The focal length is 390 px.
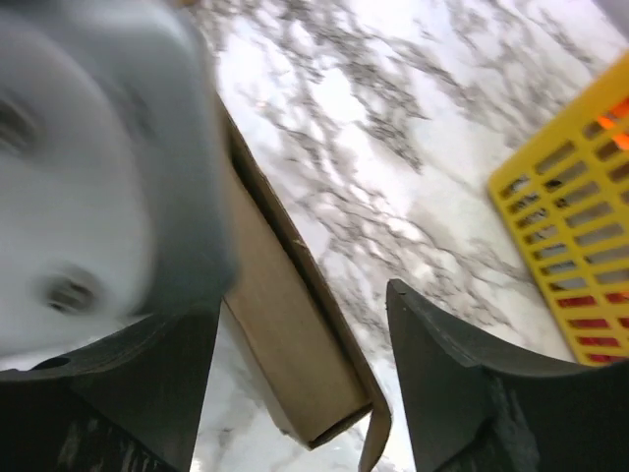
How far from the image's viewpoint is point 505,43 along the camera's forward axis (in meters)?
0.402

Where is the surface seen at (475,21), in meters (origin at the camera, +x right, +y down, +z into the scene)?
(0.166, -0.228, 0.402)

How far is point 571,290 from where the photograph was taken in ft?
0.962

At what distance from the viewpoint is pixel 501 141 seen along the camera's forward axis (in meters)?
0.370

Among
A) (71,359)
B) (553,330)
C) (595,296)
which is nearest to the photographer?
(71,359)

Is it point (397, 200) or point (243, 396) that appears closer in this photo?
point (243, 396)

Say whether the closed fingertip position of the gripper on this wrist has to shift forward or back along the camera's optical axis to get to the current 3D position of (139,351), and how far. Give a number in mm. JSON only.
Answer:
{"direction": "back", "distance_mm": 67}

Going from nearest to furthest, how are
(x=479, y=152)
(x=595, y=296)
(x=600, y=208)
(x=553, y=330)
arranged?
(x=600, y=208), (x=595, y=296), (x=553, y=330), (x=479, y=152)

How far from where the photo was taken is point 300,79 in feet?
1.132

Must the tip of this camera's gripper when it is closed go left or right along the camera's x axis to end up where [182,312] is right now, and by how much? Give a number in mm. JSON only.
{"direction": "left", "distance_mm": 32}

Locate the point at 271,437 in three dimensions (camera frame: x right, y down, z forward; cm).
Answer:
(-3.2, 14.1, 27.2)

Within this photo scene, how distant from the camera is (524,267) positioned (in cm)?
34.1

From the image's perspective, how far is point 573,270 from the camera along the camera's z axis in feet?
0.927

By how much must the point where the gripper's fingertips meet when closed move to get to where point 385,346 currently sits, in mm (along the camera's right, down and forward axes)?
(60, 65, 153)

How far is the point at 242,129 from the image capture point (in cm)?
32.3

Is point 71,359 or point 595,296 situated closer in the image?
point 71,359

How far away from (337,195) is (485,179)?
14.3cm

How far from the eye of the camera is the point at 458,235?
0.337 meters

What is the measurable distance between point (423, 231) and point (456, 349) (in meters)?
0.260

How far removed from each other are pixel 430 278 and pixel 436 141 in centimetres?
12.9

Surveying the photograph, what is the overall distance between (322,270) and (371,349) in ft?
0.234

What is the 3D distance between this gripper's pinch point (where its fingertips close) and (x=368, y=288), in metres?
0.169

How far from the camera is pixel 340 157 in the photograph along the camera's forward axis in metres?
0.334

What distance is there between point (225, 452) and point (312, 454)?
61 mm

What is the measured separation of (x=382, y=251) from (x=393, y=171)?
0.240 feet

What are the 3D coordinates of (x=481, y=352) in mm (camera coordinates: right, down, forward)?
(33, 23, 77)

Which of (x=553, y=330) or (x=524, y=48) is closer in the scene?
(x=553, y=330)
